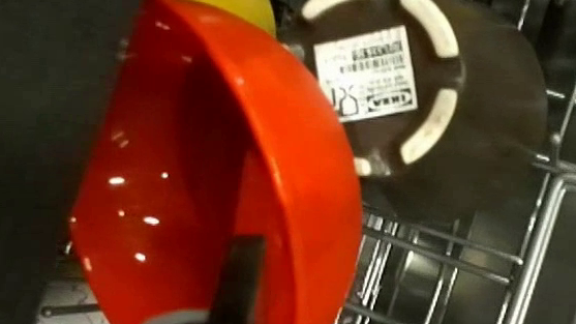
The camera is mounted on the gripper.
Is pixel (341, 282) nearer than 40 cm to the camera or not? Yep.
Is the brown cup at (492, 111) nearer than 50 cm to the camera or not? Yep.
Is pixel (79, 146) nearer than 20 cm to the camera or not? Yep.
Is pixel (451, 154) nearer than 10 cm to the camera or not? Nope.
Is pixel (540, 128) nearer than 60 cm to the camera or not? Yep.
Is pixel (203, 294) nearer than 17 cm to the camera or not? Nope.
